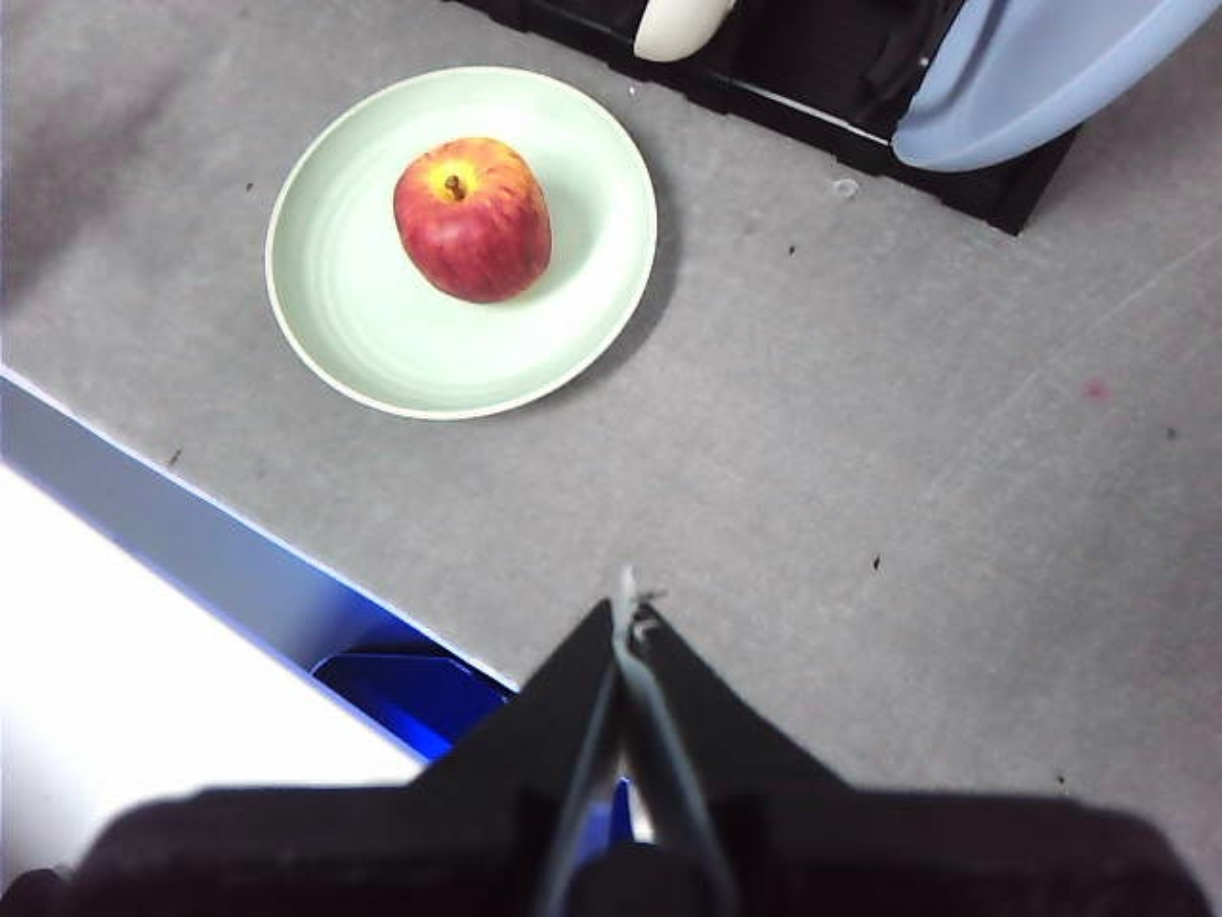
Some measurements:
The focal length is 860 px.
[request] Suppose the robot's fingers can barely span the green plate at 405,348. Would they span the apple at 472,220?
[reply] Yes
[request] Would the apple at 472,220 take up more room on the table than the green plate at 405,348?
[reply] No
